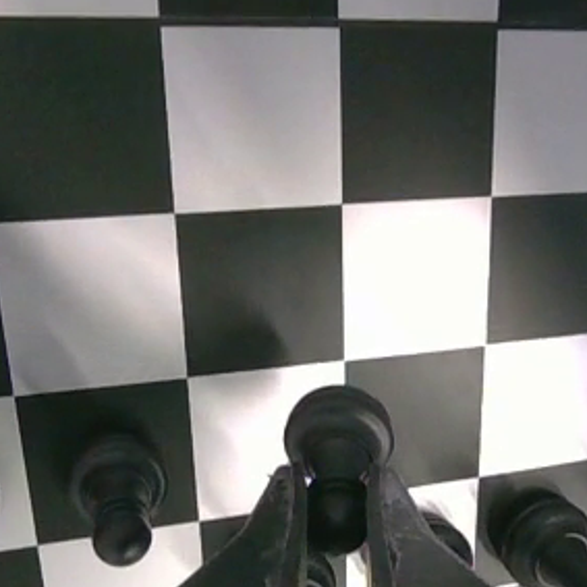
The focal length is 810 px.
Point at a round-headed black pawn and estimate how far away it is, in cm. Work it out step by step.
Location: (119, 482)
Edge pixels: (84, 515), (165, 479)
Size in pixels = √((165 - 84)² + (515 - 479)²) = 89 px
Actual size ≈ 1.8 cm
Depth = focal length × actual size / size in pixels = 810 × 1.8 / 89 = 16.4 cm
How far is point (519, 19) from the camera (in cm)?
17.3
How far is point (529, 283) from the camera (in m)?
0.19
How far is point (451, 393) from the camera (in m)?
0.20
